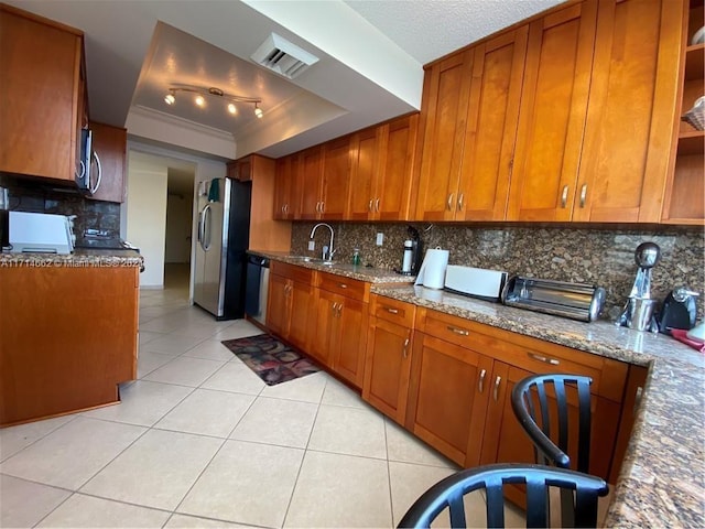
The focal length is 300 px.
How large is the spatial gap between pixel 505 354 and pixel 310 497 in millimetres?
1095

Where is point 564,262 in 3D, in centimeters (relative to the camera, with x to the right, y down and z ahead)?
(123, -1, 174)

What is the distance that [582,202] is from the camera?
57.6 inches

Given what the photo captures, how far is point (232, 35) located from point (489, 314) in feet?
6.40

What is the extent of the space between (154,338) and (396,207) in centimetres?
272

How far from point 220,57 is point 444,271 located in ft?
7.89

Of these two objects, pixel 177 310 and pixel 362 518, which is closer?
pixel 362 518

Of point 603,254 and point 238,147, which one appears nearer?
point 603,254

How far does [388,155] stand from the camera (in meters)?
2.47

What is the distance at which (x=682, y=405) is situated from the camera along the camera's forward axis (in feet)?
2.24

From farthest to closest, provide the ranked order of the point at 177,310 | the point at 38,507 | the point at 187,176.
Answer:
the point at 187,176 → the point at 177,310 → the point at 38,507

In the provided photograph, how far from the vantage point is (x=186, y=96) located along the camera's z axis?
122 inches

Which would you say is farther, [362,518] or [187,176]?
[187,176]

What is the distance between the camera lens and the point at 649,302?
1.38 m

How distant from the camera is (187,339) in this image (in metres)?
3.08

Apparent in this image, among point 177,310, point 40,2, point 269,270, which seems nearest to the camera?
point 40,2

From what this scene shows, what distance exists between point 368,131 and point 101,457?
110 inches

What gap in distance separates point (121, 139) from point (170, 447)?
10.4 ft

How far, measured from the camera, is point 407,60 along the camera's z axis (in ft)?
6.77

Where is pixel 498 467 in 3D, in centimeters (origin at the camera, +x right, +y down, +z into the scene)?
(23, 32, 47)

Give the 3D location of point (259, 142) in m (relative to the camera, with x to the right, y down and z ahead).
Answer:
(-1.14, -1.50, 3.68)

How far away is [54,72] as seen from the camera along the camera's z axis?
62.0 inches

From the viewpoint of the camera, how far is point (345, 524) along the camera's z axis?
48.7 inches
